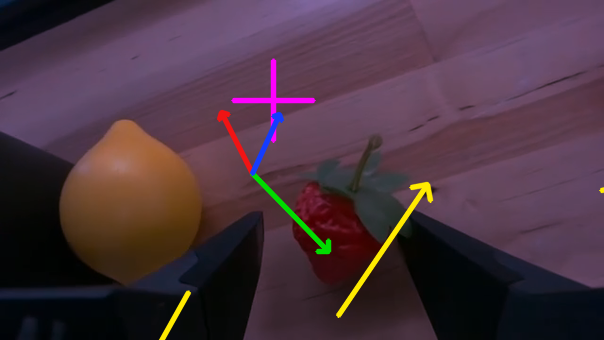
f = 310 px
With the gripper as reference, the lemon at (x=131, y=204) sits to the left.
